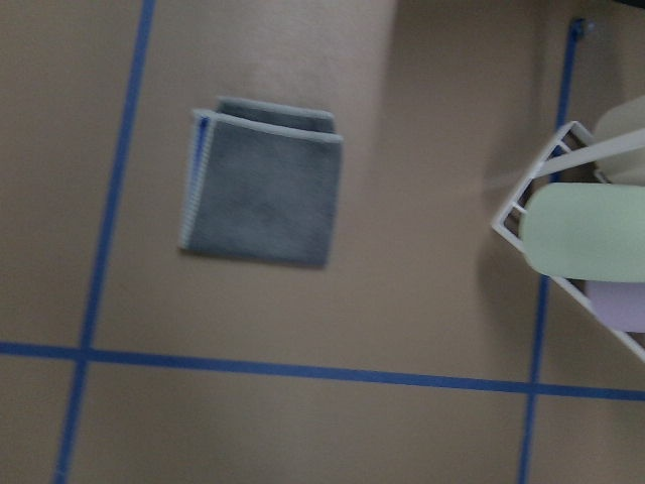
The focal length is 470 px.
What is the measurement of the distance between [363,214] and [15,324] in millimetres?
294

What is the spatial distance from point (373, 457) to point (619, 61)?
0.460 metres

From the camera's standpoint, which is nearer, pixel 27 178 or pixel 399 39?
pixel 27 178

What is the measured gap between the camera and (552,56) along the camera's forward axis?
46.0 centimetres

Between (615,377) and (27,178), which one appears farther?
(615,377)

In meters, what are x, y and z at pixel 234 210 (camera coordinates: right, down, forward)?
(-0.075, -0.025, 0.391)

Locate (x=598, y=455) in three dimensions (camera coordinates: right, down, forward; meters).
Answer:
(0.266, 0.208, 0.450)

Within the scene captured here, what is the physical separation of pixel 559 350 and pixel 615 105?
253 mm

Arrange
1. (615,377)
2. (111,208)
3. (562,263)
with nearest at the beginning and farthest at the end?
(562,263) → (111,208) → (615,377)

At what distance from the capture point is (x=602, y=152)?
378mm

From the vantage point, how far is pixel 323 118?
41.2cm

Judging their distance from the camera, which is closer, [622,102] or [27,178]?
[27,178]

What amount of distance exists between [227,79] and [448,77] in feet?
0.672

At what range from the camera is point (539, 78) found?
0.456 metres

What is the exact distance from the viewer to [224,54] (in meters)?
0.401

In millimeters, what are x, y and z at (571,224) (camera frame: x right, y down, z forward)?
(180, -12, 338)

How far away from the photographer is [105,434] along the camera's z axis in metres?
0.369

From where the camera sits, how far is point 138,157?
0.384 m

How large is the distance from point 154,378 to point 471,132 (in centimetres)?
35.5

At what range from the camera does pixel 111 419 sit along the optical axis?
0.371 metres

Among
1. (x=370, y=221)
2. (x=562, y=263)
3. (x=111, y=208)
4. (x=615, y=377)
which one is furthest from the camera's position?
(x=615, y=377)

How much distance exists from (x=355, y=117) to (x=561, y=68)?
0.723ft

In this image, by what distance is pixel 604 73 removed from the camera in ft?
1.543
